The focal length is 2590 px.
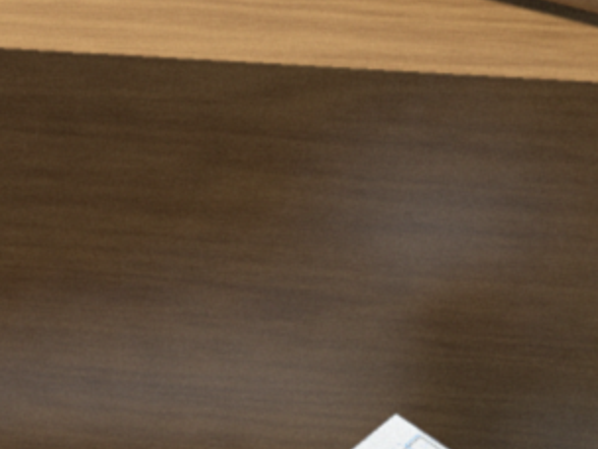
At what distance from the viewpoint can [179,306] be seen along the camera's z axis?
1087 mm

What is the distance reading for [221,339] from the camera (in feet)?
3.604

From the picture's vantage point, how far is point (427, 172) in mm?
1016

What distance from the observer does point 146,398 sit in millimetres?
1131

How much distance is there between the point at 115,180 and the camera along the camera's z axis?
1.041m

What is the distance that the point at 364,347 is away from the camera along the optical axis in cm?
109.1

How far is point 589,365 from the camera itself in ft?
3.546

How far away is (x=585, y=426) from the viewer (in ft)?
3.633
